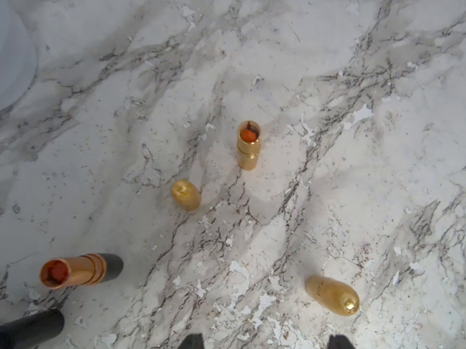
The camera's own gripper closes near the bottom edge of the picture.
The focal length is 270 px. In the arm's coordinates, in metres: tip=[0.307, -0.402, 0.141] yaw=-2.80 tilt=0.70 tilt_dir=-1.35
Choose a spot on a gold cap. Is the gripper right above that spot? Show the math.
Gold cap: at (345, 300)
Where the gripper would land: (247, 298)
Offset right in the image ~ 0.053 m
Offset up in the image ~ 0.007 m
Image right, in the arm's axes = (cos(yaw), sin(yaw)) = (cos(-2.80), sin(-2.80)) = (-0.942, -0.335)
Image up, in the arm's axes = (-sin(yaw), cos(yaw)) = (0.335, -0.942)
Move = offset right * image right + offset up * image up = 0.053 * (-0.942, -0.335) + 0.007 * (0.335, -0.942) = (-0.048, -0.024) m
New position = tip + move = (0.307, -0.402) + (-0.048, -0.024) = (0.259, -0.426) m
Length of the move = sqrt((-0.048)**2 + (-0.024)**2) = 0.054 m
Lined up (within 0.02 m)? 0.054 >= 0.02, so no
